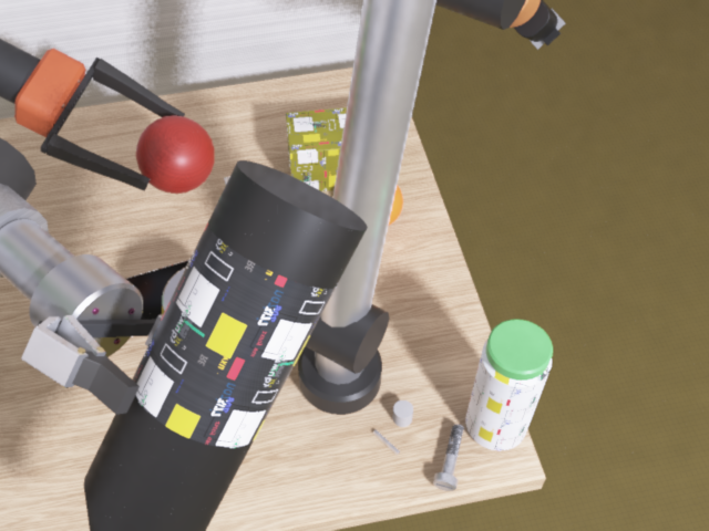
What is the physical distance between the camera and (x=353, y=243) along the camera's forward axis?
0.510 m

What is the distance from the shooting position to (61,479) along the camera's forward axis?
0.835 metres

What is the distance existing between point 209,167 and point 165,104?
8.8 cm

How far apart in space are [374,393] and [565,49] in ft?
6.135

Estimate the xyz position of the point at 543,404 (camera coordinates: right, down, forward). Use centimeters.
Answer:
(39.1, 28.9, 181.5)

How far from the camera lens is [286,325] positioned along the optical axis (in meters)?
0.505

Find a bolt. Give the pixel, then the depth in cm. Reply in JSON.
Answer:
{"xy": [450, 461], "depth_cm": 83.3}

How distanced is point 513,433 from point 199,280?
1.403 feet

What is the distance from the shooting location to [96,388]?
525mm

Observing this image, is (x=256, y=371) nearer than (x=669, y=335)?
Yes

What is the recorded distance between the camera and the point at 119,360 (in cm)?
91.6

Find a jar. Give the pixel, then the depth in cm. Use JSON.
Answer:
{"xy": [509, 384], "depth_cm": 75.2}

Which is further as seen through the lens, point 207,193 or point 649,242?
point 649,242

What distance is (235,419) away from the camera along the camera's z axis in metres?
0.519

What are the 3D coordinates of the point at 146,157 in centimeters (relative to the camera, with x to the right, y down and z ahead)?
(-21.3, -11.1, 88.1)

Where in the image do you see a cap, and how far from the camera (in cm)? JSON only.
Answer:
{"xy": [402, 413], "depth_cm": 86.0}

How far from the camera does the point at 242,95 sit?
1.164 m

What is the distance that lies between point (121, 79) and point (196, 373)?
50.9 centimetres

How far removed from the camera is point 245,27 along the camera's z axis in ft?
3.946
